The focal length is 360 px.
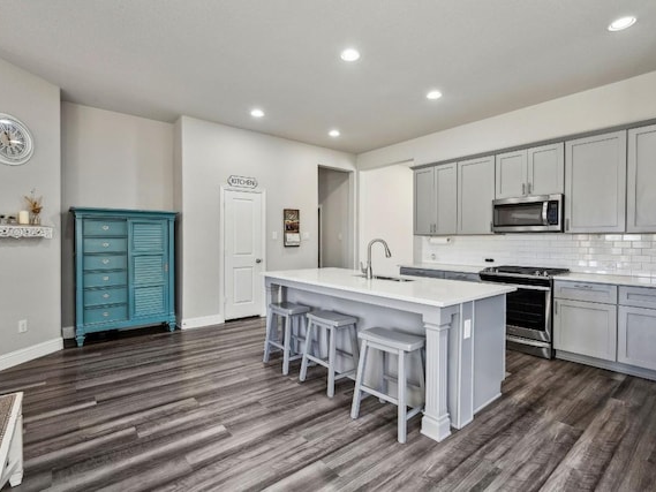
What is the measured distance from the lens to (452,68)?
340 cm

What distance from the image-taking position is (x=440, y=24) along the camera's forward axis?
2.72 meters

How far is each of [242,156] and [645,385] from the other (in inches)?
209

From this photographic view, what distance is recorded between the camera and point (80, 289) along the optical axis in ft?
13.8

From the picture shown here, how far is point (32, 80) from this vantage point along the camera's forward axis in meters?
3.74

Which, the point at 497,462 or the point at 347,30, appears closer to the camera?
the point at 497,462

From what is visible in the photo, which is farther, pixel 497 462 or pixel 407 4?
pixel 407 4

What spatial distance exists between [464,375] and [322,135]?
4.30 m

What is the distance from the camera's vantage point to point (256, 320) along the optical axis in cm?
541

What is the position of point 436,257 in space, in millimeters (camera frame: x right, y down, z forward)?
(1681, 177, 5576)

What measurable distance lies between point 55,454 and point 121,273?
270 centimetres

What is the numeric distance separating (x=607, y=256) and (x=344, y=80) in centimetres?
342

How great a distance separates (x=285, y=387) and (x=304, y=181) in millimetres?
3870

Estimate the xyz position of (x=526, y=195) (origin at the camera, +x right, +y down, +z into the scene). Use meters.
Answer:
(2.36, -0.60, 4.25)

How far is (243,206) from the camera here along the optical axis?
18.0 feet

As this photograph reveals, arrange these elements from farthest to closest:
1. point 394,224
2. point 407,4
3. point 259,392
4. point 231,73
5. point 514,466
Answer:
point 394,224 → point 231,73 → point 259,392 → point 407,4 → point 514,466

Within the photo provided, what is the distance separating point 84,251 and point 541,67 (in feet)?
17.0

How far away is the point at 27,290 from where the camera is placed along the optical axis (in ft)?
12.2

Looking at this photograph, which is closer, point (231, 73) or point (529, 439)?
point (529, 439)

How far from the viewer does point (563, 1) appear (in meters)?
2.42

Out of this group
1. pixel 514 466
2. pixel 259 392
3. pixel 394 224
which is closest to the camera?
pixel 514 466

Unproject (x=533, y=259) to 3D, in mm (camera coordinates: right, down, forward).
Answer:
(2578, 173, 4497)

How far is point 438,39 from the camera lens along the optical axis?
9.59 ft
